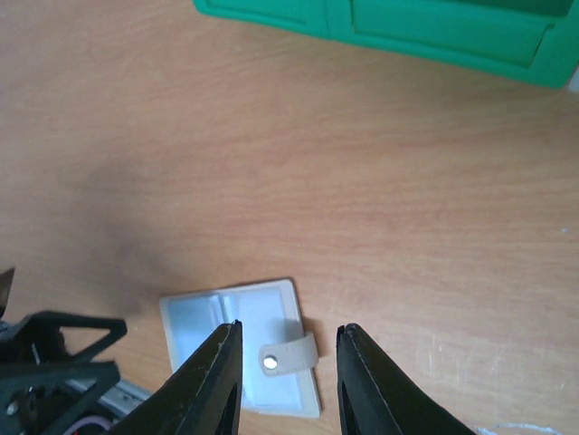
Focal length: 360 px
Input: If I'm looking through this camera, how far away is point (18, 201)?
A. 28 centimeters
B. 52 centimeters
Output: B. 52 centimeters
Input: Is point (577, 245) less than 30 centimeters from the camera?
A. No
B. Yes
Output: B. Yes
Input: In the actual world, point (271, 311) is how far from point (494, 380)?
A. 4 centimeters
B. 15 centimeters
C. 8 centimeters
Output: B. 15 centimeters
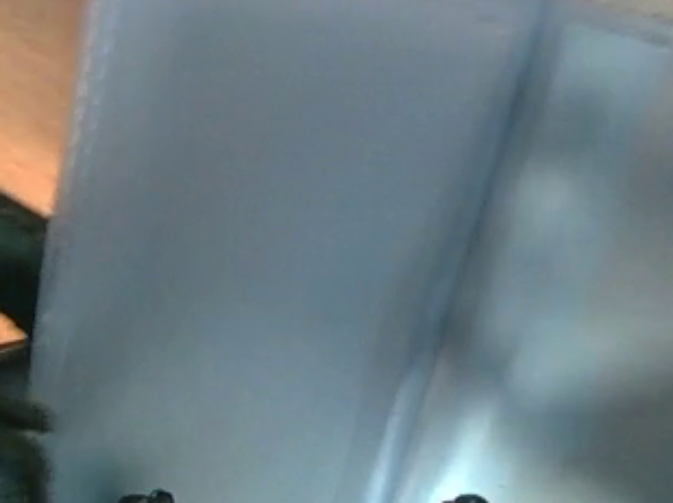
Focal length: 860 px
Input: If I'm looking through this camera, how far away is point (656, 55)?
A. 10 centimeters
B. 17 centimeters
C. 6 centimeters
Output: A. 10 centimeters
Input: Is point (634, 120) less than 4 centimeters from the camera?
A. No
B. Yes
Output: A. No
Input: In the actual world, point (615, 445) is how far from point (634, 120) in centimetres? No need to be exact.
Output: 4 centimeters
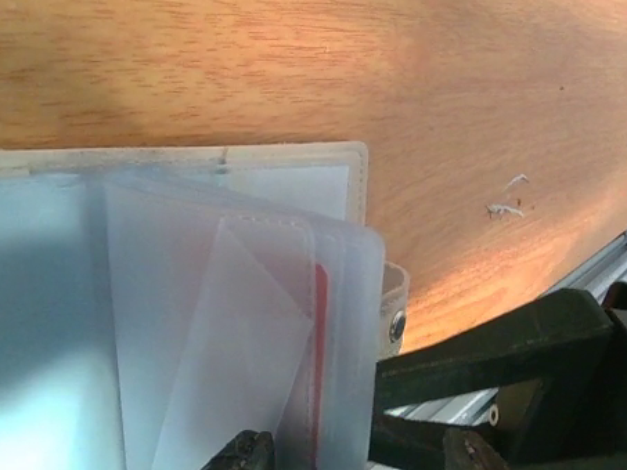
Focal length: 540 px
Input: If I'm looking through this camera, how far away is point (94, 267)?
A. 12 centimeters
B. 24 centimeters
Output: A. 12 centimeters
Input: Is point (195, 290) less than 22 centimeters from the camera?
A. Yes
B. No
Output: A. Yes
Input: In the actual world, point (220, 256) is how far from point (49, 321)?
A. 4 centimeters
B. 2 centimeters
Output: A. 4 centimeters
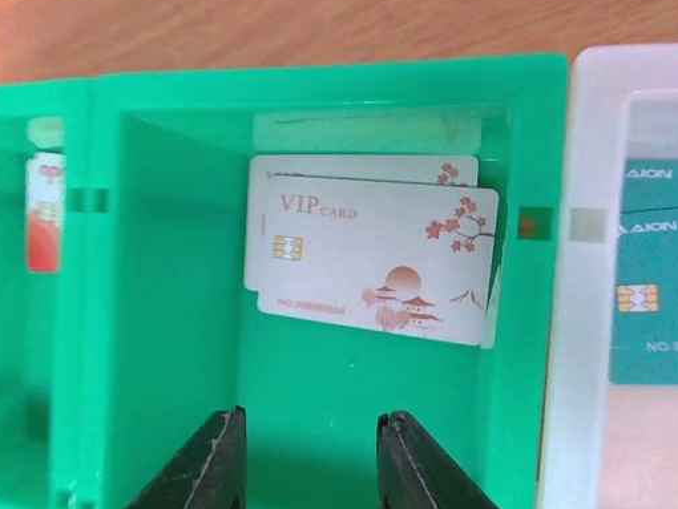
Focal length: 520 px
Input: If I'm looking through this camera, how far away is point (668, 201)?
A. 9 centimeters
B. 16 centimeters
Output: B. 16 centimeters
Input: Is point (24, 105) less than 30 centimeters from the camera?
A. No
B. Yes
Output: B. Yes
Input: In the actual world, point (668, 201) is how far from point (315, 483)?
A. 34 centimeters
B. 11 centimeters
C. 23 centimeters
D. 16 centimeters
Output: D. 16 centimeters
